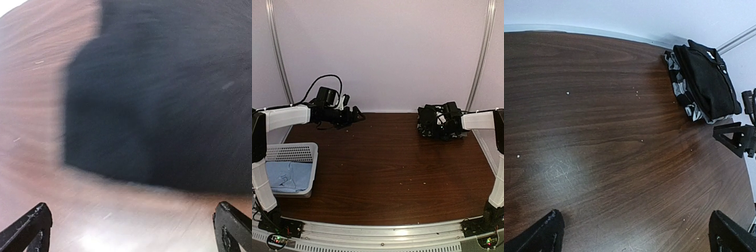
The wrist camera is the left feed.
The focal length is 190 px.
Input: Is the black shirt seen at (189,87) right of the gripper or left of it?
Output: right
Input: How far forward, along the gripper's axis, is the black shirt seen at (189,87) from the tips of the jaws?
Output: 0.066 m
